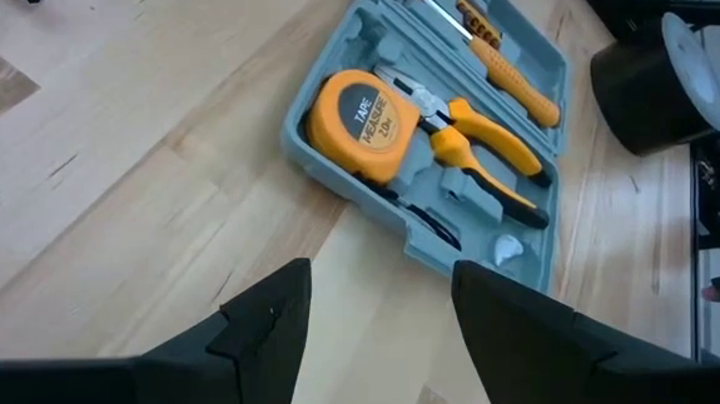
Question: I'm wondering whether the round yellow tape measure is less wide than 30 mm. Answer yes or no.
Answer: No.

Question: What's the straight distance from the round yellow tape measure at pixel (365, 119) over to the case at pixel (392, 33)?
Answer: 79 mm.

